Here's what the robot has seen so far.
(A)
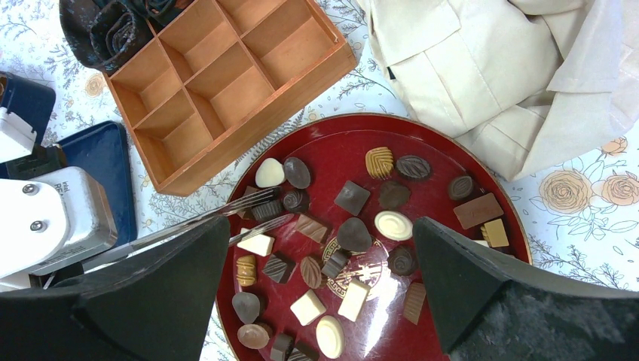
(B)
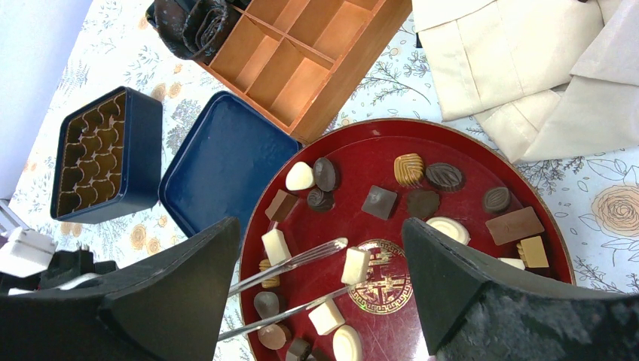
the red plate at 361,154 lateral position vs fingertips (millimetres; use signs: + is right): 42
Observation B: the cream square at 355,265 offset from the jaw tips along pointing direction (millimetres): 60
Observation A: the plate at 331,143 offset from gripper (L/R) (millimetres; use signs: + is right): 10
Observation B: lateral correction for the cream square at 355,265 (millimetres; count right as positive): 33
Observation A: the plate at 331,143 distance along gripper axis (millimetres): 174
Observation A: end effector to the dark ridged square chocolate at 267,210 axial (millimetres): 116
